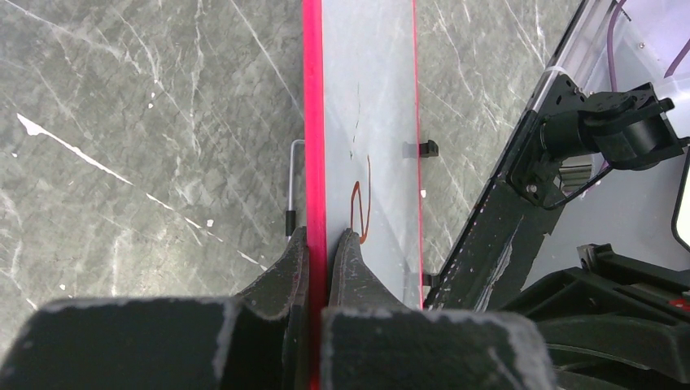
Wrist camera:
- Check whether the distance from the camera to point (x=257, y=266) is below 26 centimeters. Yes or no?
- no
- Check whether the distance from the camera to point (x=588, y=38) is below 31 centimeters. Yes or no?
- no
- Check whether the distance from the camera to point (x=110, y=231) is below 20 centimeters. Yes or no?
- no
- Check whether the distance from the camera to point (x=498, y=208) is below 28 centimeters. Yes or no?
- no
